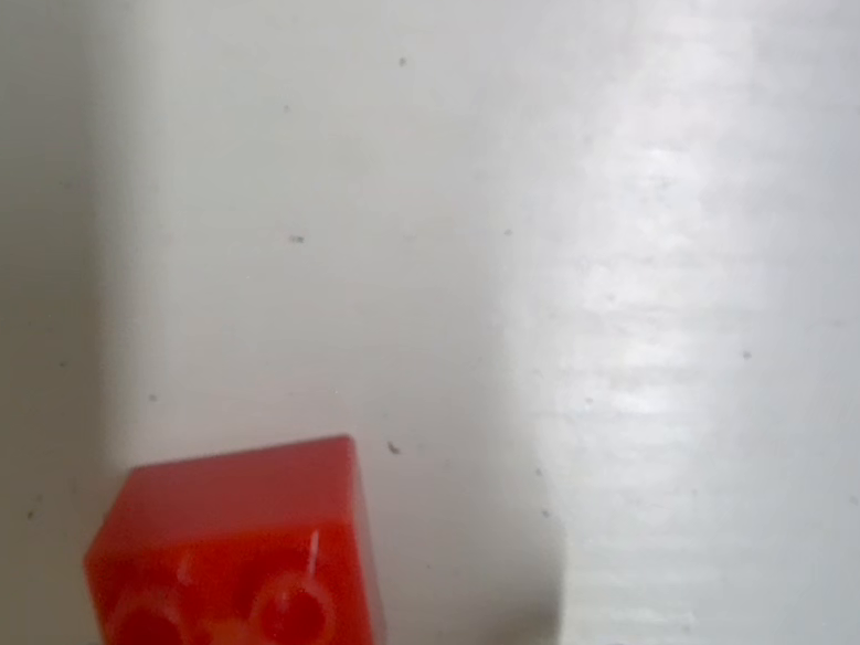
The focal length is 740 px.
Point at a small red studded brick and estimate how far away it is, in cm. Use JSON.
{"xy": [239, 617], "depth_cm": 8.4}
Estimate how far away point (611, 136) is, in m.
0.09
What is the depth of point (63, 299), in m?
0.10
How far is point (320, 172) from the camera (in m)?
0.09
